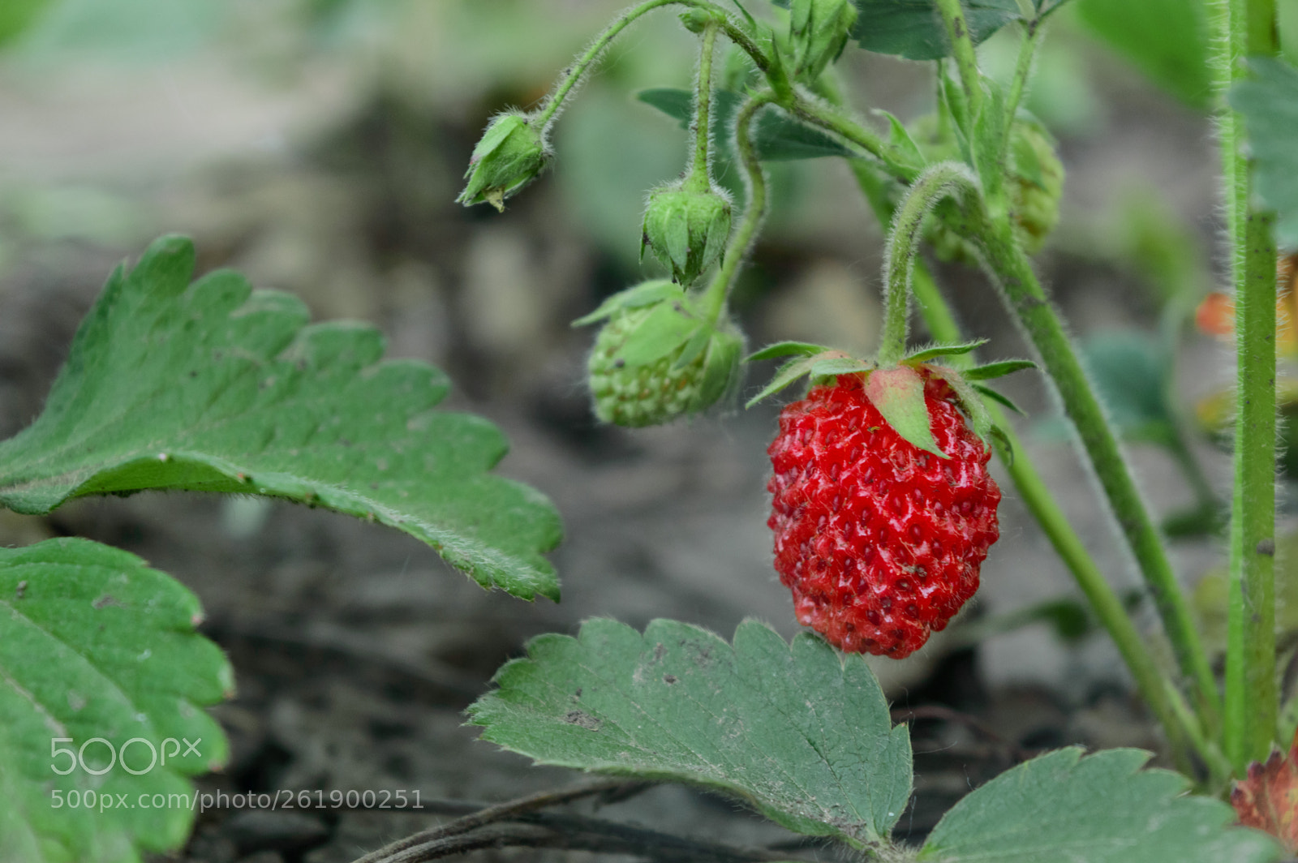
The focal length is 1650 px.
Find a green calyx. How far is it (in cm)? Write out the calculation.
Location: (897, 386)
Edges: (746, 360), (1016, 409)
Apparent size = √((1016 − 746)² + (409 − 360)²) = 274 px
Actual size ≈ 2.0 cm
Distance = focal length × actual size ÷ apparent size = 1650 × 2.0 ÷ 274 = 12.0 cm
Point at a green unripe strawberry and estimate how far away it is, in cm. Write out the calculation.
Location: (659, 357)
Edges: (588, 369), (743, 343)
Apparent size = √((743 − 588)² + (369 − 343)²) = 157 px
Actual size ≈ 1.3 cm
Distance = focal length × actual size ÷ apparent size = 1650 × 1.3 ÷ 157 = 13.7 cm
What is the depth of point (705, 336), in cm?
13.7
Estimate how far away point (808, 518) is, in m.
0.121
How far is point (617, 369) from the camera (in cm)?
13.6
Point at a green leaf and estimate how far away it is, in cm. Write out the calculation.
Location: (714, 720)
Edges: (496, 678), (909, 759)
Apparent size = √((909 − 496)² + (759 − 678)²) = 421 px
Actual size ≈ 3.0 cm
Distance = focal length × actual size ÷ apparent size = 1650 × 3.0 ÷ 421 = 11.8 cm
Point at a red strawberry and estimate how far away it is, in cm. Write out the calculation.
Location: (879, 518)
Edges: (858, 375), (900, 659)
Apparent size = √((900 − 858)² + (659 − 375)²) = 287 px
Actual size ≈ 2.1 cm
Distance = focal length × actual size ÷ apparent size = 1650 × 2.1 ÷ 287 = 12.1 cm
